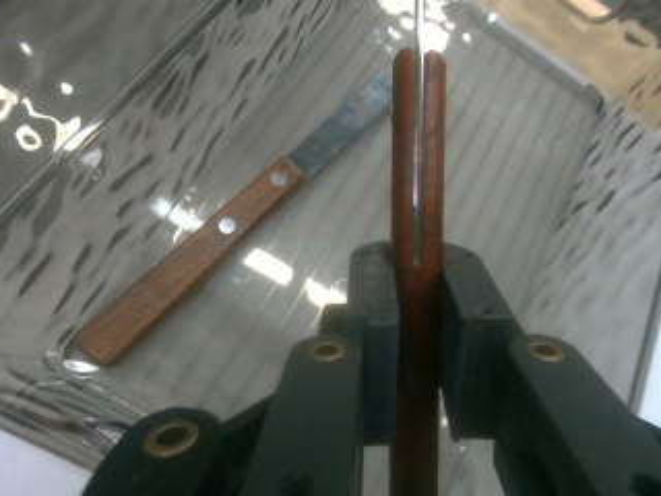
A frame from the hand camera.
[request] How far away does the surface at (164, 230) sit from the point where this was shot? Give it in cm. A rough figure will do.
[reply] 18 centimetres
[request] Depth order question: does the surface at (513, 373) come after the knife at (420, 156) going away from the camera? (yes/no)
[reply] no
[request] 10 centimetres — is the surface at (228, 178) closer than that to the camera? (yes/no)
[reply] no
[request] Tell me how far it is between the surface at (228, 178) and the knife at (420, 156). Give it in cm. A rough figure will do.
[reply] 12 centimetres
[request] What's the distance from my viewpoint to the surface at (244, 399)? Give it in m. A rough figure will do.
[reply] 0.17 metres
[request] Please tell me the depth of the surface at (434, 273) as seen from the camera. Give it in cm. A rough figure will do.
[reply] 9 centimetres
